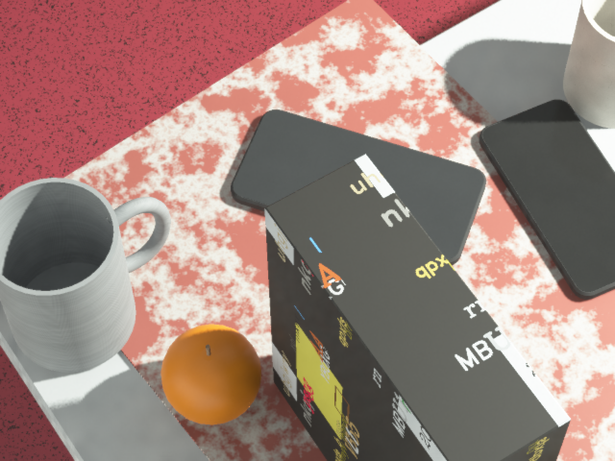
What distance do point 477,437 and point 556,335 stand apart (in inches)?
10.86

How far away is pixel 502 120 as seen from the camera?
1073 mm

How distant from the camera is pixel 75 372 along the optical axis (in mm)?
989

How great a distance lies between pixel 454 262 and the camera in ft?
3.348

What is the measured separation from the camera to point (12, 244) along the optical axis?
967 millimetres

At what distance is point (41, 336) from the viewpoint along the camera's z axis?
3.104 feet

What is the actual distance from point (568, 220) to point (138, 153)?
11.51 inches

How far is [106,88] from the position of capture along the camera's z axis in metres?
1.854

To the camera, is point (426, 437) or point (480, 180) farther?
point (480, 180)

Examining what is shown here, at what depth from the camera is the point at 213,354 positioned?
0.930 meters

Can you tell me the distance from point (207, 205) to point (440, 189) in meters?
0.156

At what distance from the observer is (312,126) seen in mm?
1070

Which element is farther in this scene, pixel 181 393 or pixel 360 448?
pixel 181 393

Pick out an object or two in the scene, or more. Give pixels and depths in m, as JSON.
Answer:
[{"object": "mug", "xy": [61, 254], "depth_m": 1.011}]

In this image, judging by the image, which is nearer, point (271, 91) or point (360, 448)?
point (360, 448)

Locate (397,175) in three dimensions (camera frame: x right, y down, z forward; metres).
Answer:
(0.060, -0.037, 1.050)

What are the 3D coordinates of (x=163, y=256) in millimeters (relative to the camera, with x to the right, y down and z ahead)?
(-94, 17, 1028)

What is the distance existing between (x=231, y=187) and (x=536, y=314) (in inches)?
8.59
